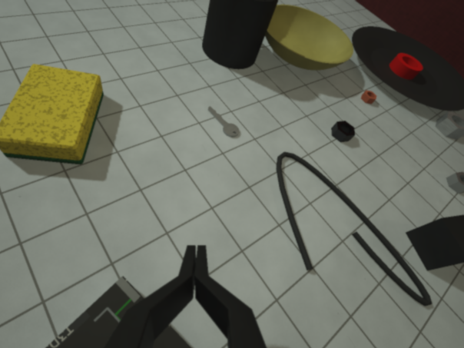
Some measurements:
What forward distance along the tool axis separates the fingertips from the nut at <456, 182> in millimeters? 185
Tell me whether the nut at <341, 134> is left or right of the end effector. right
Tell me how far into the scene the mug sits, measured from the camera. Answer in millimeters. 326
my fingertips and the spot at pixel <434, 328>, less than 200 mm apart? no
Does the ray from the fingers go within 38 mm of the key? no
What is the forward (approach-axis) distance from the jaw tips to the sponge at <51, 116> in millimeters? 114
How far forward of the tool tip is the key, along the tool axis in millimeters? 185
